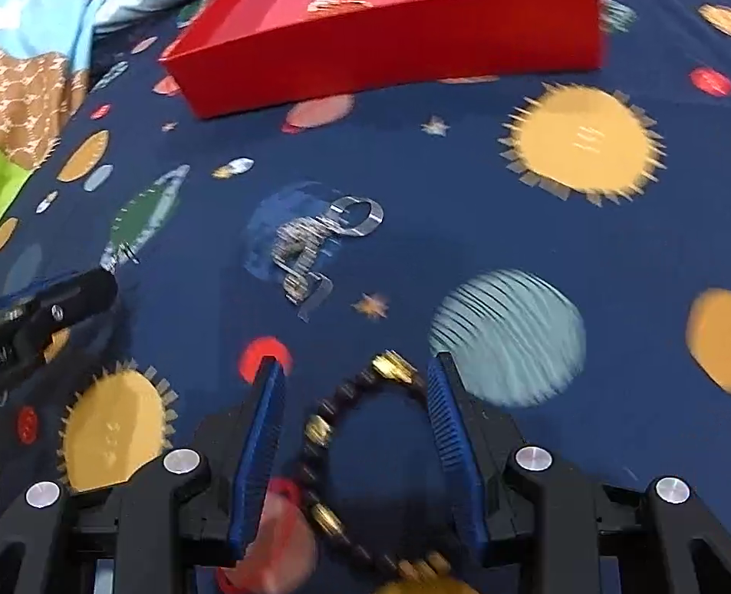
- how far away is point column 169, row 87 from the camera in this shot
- roughly 317 mm
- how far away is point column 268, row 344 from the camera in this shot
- roughly 177 mm
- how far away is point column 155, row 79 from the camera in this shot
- roughly 342 mm
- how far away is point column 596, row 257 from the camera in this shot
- roughly 155 mm
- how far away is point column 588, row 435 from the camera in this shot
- roughly 127 mm
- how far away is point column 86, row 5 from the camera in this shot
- roughly 445 mm
